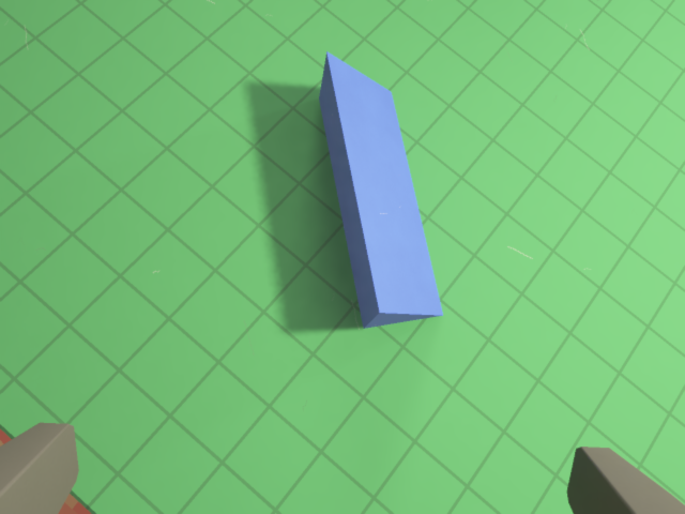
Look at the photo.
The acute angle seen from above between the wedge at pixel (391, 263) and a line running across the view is 79 degrees.
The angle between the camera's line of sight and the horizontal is 72 degrees.
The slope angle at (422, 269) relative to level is 45 degrees.
